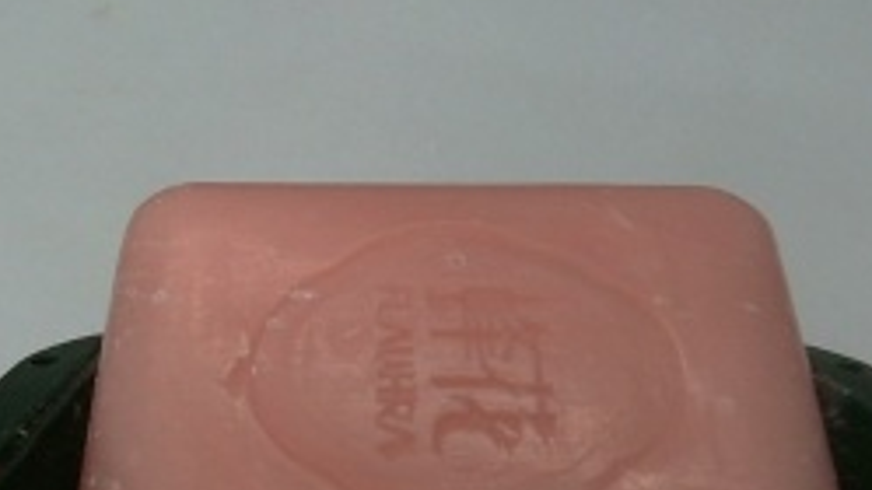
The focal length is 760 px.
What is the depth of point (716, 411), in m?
0.08
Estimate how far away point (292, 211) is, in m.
0.09
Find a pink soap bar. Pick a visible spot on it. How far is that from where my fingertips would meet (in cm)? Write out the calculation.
Where the fingertips would meet: at (430, 393), depth ≈ 11.2 cm
Pink soap bar: at (457, 446), depth ≈ 7.4 cm
Forward = object depth - fingertip depth = 7.4 - 11.2 = -3.8 cm
Right of the fingertips ≈ 0.0 cm
Down from the fingertips ≈ 0.3 cm
Total distance = √(forward² + right² + down²) = √((-3.8)² + 0.0² + 0.3²) = 3.8 cm
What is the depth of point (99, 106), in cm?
26.5
